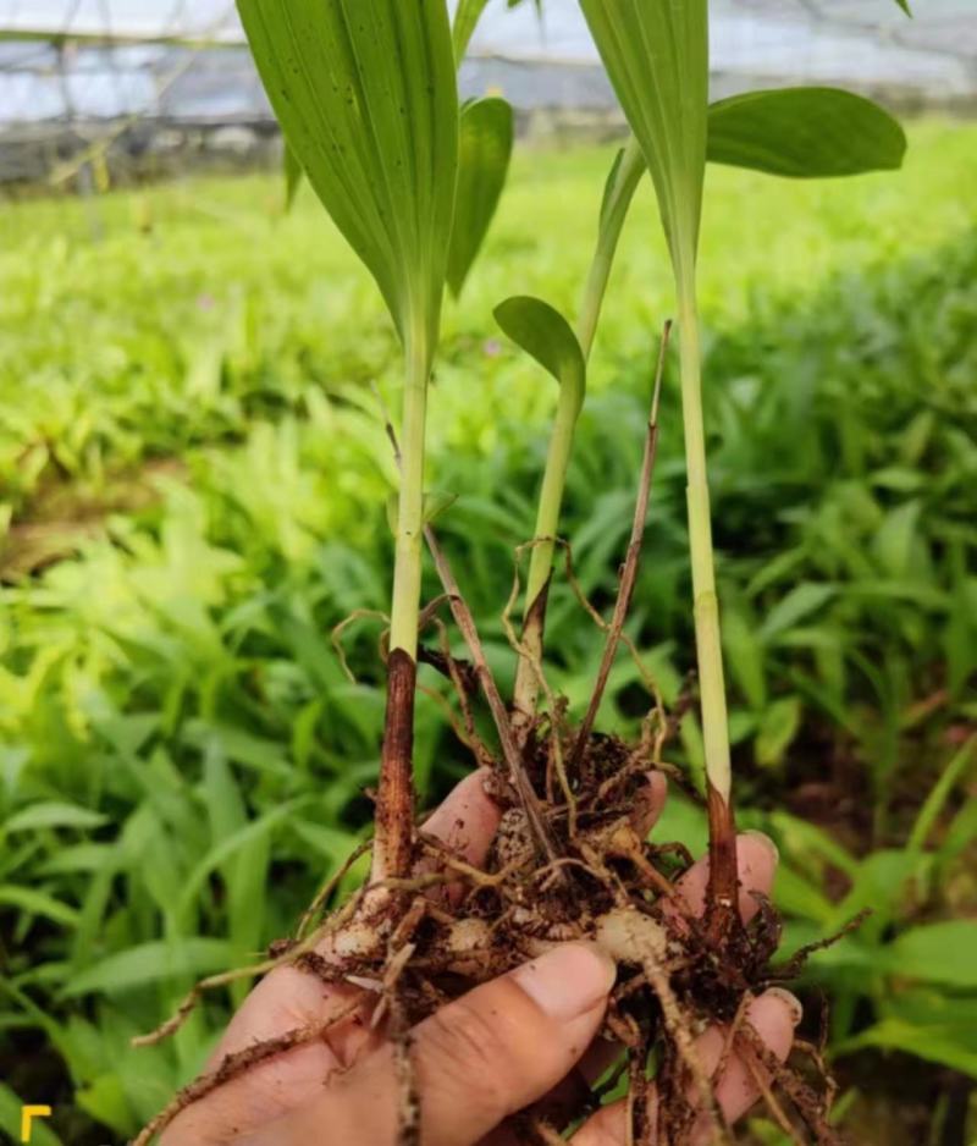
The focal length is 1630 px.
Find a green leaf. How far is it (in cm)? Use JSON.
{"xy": [804, 132], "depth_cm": 32.1}
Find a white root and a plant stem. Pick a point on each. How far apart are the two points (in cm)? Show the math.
White root: pixel (631, 937), depth ≈ 28.4 cm
Plant stem: pixel (706, 621), depth ≈ 28.9 cm
Gap in the image plane ≈ 5.7 cm
Depth gap = 28.9 − 28.4 = 0.5 cm
Total distance = √(gap in the image plane² + depth gap²) = √(5.7² + 0.5²) = 5.7 cm
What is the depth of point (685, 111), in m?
0.283
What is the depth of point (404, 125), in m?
0.284
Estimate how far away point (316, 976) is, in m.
0.294
